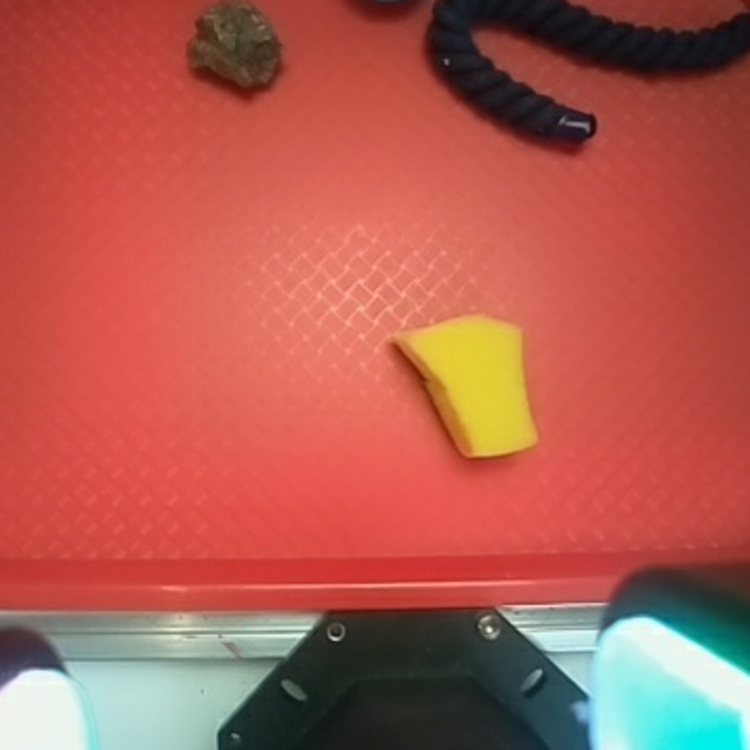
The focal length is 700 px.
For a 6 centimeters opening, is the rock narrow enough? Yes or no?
Yes

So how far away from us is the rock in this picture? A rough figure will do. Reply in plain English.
I'd estimate 27 centimeters.

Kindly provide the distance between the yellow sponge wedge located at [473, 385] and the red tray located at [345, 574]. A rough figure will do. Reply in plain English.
Looks like 9 centimeters.

